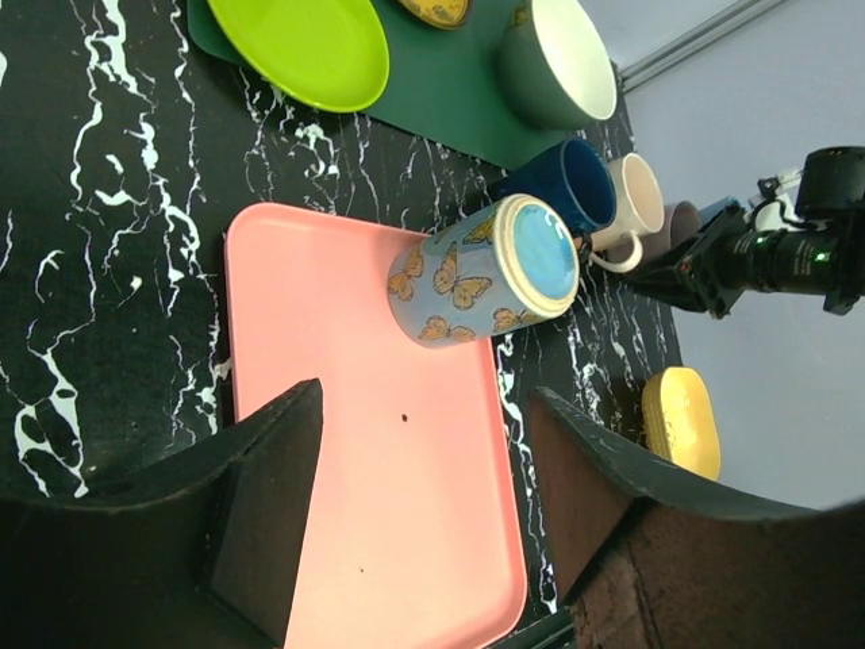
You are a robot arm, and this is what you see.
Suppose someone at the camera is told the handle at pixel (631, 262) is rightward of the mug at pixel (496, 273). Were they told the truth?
yes

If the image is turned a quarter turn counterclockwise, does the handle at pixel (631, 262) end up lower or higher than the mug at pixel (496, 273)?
higher

